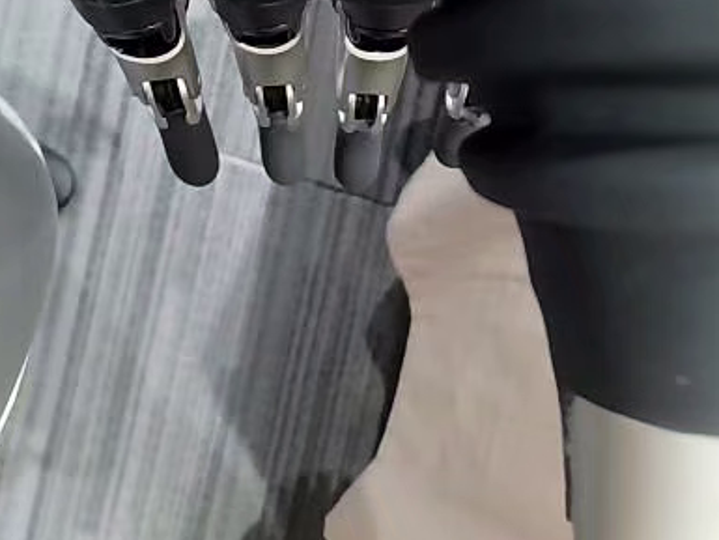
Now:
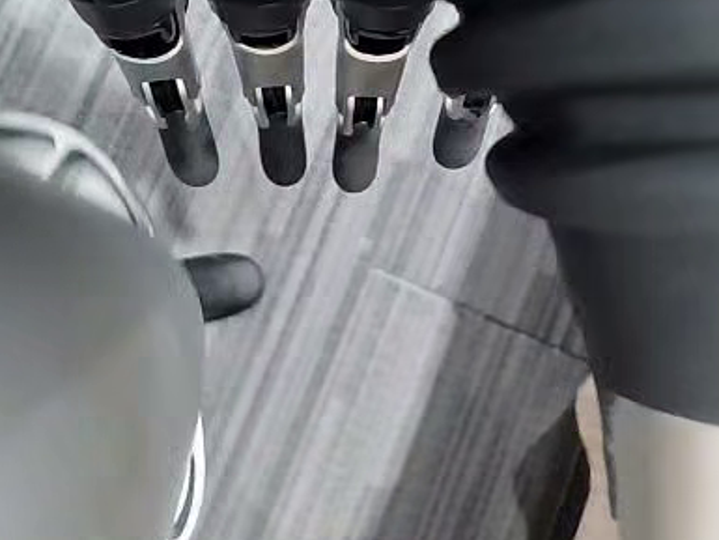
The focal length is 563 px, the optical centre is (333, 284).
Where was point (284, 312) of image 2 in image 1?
[97, 205]
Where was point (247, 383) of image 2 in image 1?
[71, 287]
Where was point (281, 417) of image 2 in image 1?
[116, 316]
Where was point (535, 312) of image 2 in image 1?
hidden
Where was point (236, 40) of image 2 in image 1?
on the gripper
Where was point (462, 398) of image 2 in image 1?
[304, 268]
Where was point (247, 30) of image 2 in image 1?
on the gripper
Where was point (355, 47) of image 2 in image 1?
on the gripper
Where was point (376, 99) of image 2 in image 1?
on the gripper
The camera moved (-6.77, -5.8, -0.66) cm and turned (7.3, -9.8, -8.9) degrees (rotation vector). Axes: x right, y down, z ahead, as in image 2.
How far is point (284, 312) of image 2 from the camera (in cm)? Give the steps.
Match in image 1: (97, 205)
Lens distortion: small
Without the rotation = (97, 205) rotated by (-7.3, 9.8, 8.9) degrees = (214, 253)
Shift in x = 214 - 284 = -70 px
Pixels from centre = 214 - 333 = -119 px
Depth = (focal length * move right - pixels from centre * move ahead) / shift = (563 * (-6.77) - (-119) * (-0.66)) / (-70) = (-3811.51 - 78.54) / (-70) = -3890.05 / (-70) = 55.6 cm
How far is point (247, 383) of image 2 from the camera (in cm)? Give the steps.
Match in image 1: (71, 287)
Lens distortion: small
Without the rotation = (71, 287) rotated by (-7.3, 9.8, 8.9) degrees = (177, 325)
Shift in x = 177 - 247 = -70 px
Pixels from centre = 177 - 333 = -156 px
Depth = (focal length * move right - pixels from centre * move ahead) / shift = (563 * (-6.77) - (-156) * (-0.66)) / (-70) = (-3811.51 - 102.96) / (-70) = -3914.47 / (-70) = 55.9 cm
